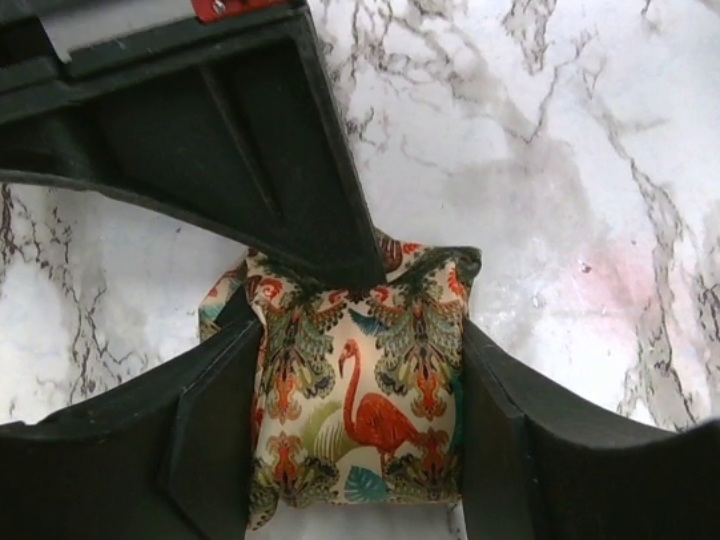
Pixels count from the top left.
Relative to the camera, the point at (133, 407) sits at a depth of 3.2 inches.
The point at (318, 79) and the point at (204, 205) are 1.8 inches apart.
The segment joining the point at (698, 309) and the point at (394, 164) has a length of 4.6 inches.
